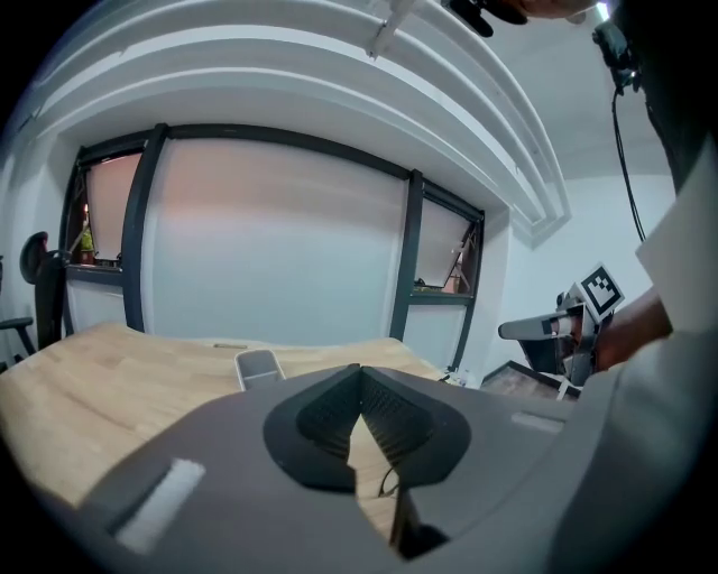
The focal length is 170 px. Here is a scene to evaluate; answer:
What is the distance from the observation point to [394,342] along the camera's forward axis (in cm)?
75.5

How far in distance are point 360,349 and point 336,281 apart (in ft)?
1.65

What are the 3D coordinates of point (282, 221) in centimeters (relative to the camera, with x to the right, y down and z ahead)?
(-42.7, -35.2, 86.8)

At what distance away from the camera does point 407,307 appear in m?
1.18

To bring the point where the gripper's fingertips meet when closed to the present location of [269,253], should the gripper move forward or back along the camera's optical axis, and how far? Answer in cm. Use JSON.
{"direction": "forward", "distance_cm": 75.9}

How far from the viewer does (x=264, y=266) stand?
0.87 metres

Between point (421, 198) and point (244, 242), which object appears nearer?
point (244, 242)

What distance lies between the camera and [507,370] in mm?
1727

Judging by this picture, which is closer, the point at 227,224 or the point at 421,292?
the point at 227,224

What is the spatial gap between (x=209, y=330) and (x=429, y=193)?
177.5 centimetres

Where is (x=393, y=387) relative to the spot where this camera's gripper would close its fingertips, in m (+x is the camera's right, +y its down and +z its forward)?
(0.010, -0.001, -0.033)

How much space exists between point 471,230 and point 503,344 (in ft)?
4.31

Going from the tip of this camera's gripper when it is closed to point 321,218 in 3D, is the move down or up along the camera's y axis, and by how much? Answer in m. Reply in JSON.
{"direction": "up", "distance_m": 0.445}

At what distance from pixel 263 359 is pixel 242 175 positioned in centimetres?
96.2

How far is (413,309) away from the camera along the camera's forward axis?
129.7cm

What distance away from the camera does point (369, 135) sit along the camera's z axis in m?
0.77

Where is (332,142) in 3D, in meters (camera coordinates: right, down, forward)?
(-0.160, -0.869, 0.854)

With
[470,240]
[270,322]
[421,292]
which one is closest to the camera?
[270,322]

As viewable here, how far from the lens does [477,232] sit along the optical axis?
149.5 centimetres

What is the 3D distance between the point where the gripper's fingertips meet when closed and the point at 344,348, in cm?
57.4

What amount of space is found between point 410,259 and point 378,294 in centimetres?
32.7

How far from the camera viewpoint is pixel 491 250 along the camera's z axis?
4.499ft

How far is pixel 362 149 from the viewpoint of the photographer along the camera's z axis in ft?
3.00

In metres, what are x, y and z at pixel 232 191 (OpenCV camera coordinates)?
(-0.688, -0.511, 0.730)

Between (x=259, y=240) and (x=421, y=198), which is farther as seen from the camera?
(x=421, y=198)

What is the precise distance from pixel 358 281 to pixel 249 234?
708mm

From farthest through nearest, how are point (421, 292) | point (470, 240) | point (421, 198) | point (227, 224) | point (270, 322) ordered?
point (470, 240)
point (421, 292)
point (421, 198)
point (270, 322)
point (227, 224)
